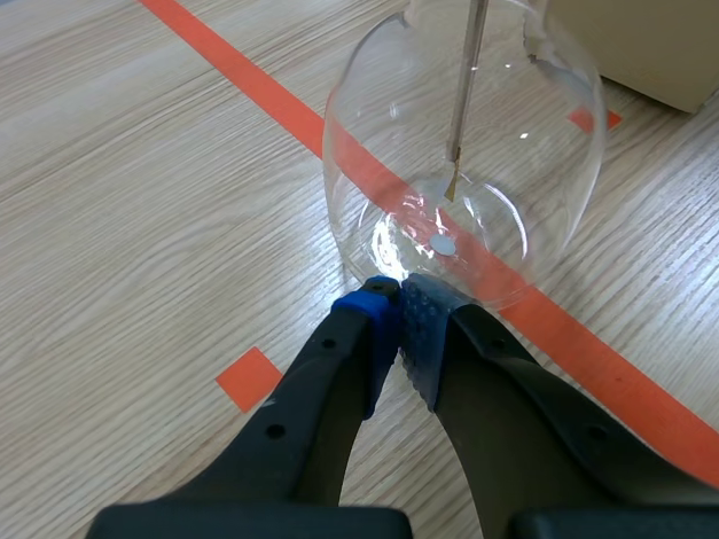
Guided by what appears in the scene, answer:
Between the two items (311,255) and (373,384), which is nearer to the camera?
(373,384)

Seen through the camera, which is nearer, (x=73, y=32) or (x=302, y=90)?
(x=302, y=90)

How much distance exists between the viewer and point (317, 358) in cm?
8.6

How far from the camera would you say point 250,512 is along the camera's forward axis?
0.146 feet

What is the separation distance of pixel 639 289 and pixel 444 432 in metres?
0.101

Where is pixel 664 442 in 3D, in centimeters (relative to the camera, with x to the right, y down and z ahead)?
(10.4, 5.9, 15.0)

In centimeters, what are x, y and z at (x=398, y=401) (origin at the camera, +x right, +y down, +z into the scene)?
(1.4, 4.9, 16.6)

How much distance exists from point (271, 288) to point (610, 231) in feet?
0.499

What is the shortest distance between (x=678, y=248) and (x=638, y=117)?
8.3cm

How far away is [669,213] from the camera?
200mm

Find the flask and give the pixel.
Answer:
(464, 165)

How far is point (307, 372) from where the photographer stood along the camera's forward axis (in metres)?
0.082

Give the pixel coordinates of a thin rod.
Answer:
(467, 73)

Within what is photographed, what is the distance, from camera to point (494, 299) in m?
0.181

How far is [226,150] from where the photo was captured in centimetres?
24.6

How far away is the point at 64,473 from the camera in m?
0.162

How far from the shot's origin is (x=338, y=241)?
20.5 cm

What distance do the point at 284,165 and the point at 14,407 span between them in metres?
0.158

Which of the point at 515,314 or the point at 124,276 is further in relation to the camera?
the point at 124,276
